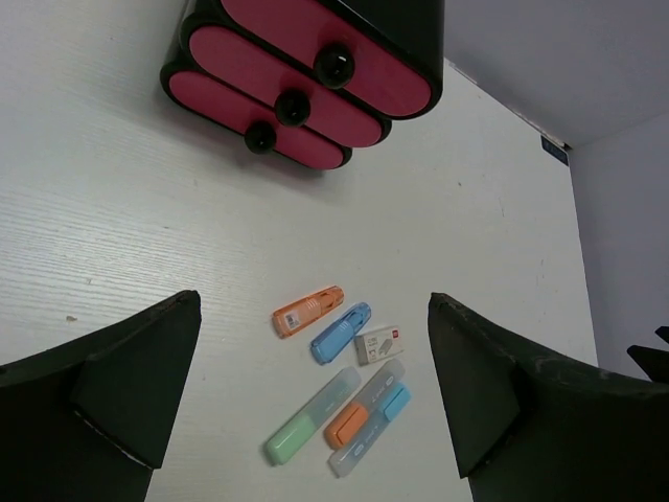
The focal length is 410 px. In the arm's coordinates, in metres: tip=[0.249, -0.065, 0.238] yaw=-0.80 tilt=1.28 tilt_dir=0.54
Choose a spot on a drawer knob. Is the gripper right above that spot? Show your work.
Drawer knob: pixel (336, 63)
Where the gripper would land: (149, 347)
Gap right in the picture ≈ 0.059 m
Gap up in the picture ≈ 0.188 m
Picture right, in the arm's axes = (cos(yaw), sin(yaw)) = (cos(-0.80), sin(-0.80)) = (0.697, -0.717)
Picture up, in the arm's axes = (-sin(yaw), cos(yaw)) = (0.717, 0.697)
Move = gap right * picture right + gap up * picture up = 0.059 * (0.697, -0.717) + 0.188 * (0.717, 0.697) = (0.176, 0.089) m
New position = tip + move = (0.249, -0.065) + (0.176, 0.089) = (0.425, 0.024) m
Length of the move = sqrt(0.176^2 + 0.089^2) = 0.197 m
Lined up (within 0.02 m)? 0.197 >= 0.02, so no
